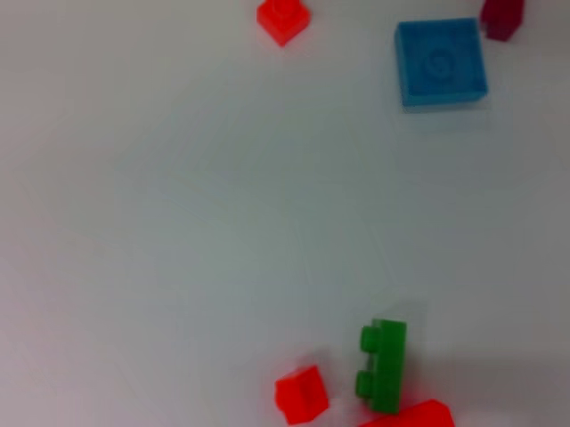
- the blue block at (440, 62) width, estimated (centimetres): 3.4
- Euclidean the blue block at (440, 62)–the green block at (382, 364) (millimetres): 119
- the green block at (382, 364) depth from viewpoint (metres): 0.189
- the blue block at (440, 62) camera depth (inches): 8.5
